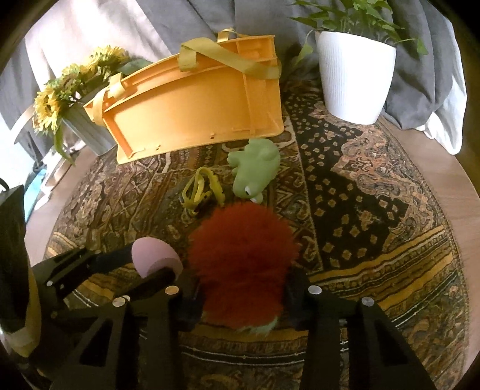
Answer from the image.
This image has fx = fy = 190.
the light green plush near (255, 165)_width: 4.9cm
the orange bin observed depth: 21.2cm
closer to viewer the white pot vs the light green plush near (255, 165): The light green plush
